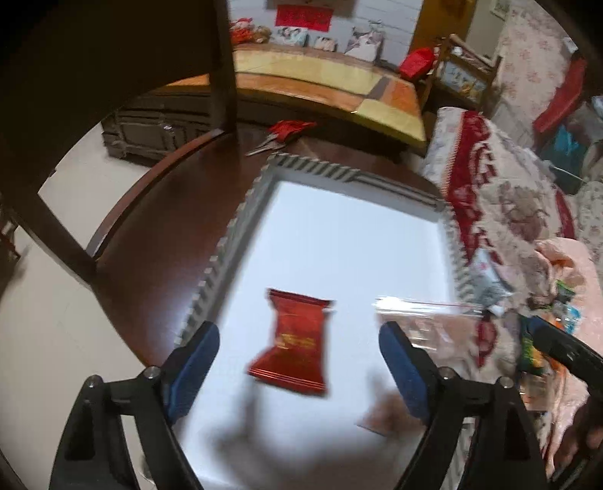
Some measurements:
1. hey which is further back, the dark wooden table located at column 157, row 235 or the red snack packet located at column 292, row 347
the dark wooden table
2. Depth reading at the grey tray located at column 241, row 212? Say it as you would aloud.
twenty centimetres
3. Which has the larger distance to the camera, point column 176, row 375 or point column 200, row 248?
point column 200, row 248
